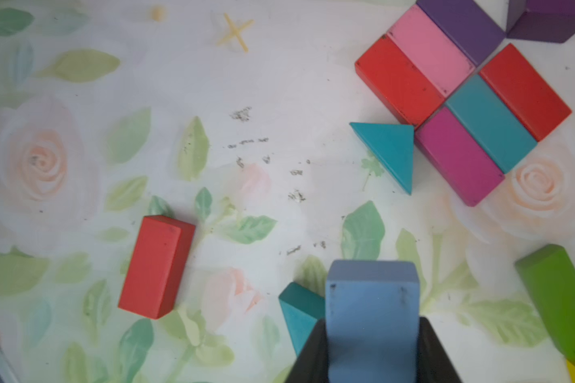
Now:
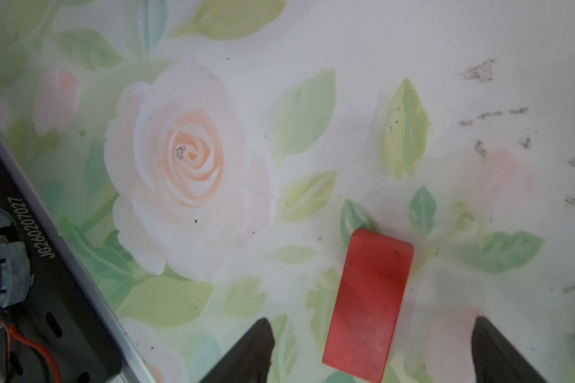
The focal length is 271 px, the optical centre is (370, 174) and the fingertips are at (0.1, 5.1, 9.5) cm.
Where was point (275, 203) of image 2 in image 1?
[103, 198]
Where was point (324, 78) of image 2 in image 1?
[143, 113]
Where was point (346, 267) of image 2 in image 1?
[138, 239]
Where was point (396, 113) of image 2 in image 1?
[189, 138]
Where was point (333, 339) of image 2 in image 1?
[127, 289]
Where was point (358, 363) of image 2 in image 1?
[142, 305]
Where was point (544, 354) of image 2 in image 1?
[275, 296]
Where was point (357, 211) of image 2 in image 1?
[160, 203]
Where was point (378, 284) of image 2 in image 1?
[159, 250]
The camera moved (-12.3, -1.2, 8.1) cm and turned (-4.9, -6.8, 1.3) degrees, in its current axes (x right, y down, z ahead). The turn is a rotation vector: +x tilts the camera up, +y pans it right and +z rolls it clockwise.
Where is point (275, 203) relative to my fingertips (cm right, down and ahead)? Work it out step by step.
Same point in image 1: (103, 198)
Lens distortion: small
Without the rotation = (103, 198) rotated by (4.9, 6.8, -1.3) degrees = (161, 179)
Shift in x = 161 − 275 = -114 px
Pixels from centre = 161 − 370 = -209 px
Depth = (focal length × move right − pixels from centre × move ahead) / shift = (271 × (-12.3) − (-209) × 8.1) / (-114) = (-3333.3 − (-1692.9)) / (-114) = -1640.4 / (-114) = 14.4 cm
Right of the camera = (x − centre x) × depth / focal length = (275 − 370) × 14.4 / 271 = -5.0 cm
Down from the camera = (y − centre y) × depth / focal length = (203 − 174) × 14.4 / 271 = 1.5 cm
From the fingertips = (right, down, depth) − fingertips = (-5.0, 1.5, 14.4) − (0.1, 5.1, 9.5) = (-5.1, -3.6, 4.9) cm
Would the fingertips close on that exact spot? no
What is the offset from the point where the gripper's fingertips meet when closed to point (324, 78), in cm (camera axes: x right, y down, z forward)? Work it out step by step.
Same point in image 1: (143, 113)
Lens distortion: small
Without the rotation = (143, 113) rotated by (4.9, 6.8, -1.3) degrees = (188, 99)
Shift in x = 188 − 324 = -136 px
Pixels from centre = 188 − 370 = -182 px
Depth = (focal length × move right − pixels from centre × move ahead) / shift = (271 × (-12.3) − (-182) × 8.1) / (-136) = (-3333.3 − (-1474.2)) / (-136) = -1859.1 / (-136) = 13.7 cm
Right of the camera ≈ -2.3 cm
Down from the camera ≈ -4.5 cm
From the fingertips = (right, down, depth) − fingertips = (-2.3, -4.5, 13.7) − (0.1, 5.1, 9.5) = (-2.4, -9.6, 4.2) cm
Would the fingertips close on that exact spot? no
